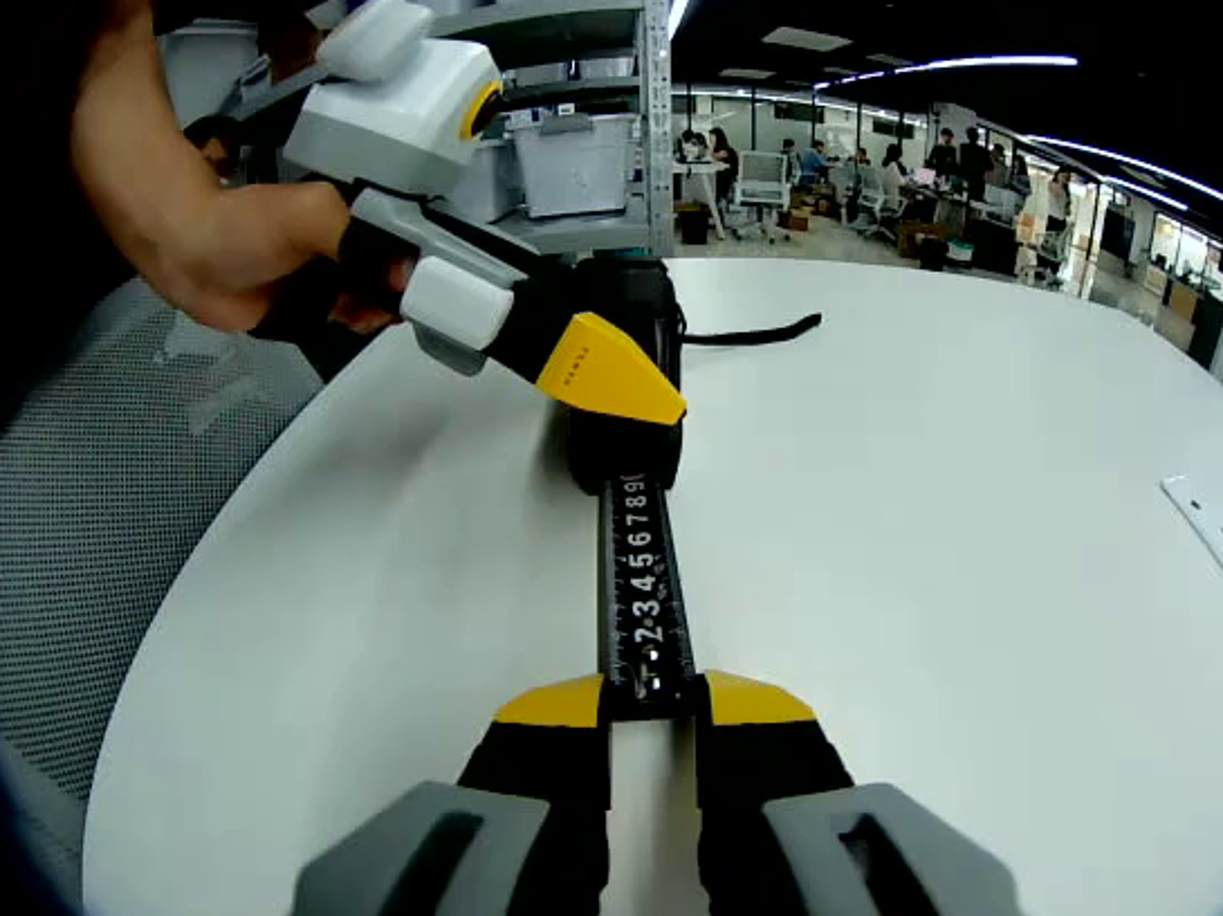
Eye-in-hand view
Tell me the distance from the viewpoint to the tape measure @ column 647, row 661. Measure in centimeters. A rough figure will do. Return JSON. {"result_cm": 12}
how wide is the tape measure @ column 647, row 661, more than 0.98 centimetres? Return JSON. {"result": true}
